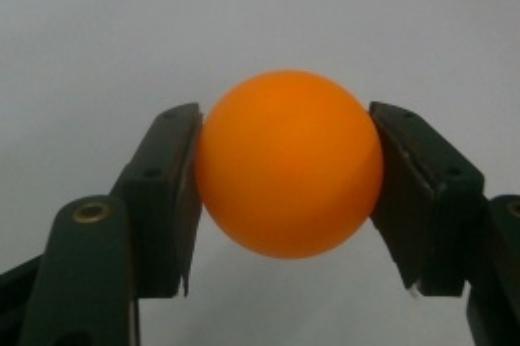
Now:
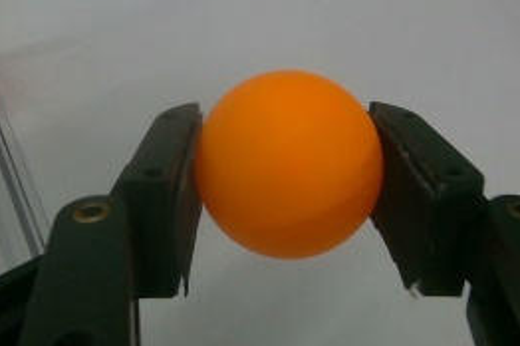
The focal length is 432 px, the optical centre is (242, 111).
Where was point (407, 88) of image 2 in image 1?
[342, 75]
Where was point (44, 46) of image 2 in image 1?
out of view
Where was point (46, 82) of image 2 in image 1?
out of view
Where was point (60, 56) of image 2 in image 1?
out of view
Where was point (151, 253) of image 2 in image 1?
on the gripper
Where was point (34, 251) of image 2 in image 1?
out of view
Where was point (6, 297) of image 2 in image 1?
on the gripper
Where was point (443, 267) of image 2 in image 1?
on the gripper
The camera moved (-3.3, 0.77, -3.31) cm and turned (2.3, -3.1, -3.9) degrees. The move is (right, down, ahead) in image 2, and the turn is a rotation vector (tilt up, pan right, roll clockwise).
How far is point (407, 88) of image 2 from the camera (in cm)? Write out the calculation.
Same point in image 1: (342, 75)
Lens distortion: small
Corrected for the turn = (342, 75) rotated by (-2.3, 3.1, 3.9) degrees = (368, 100)
Shift in x = 368 - 407 = -39 px
Pixels from centre = 368 - 242 = 126 px
Depth = (focal length * move right - pixels from centre * move ahead) / shift = (432 * (-3.3) - 126 * (-3.31)) / (-39) = (-1425.6 - (-417.06)) / (-39) = -1008.54 / (-39) = 25.9 cm
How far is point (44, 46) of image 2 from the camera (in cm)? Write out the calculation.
Same point in image 1: out of view, so can't triangulate
Depth ~ 22.4 cm
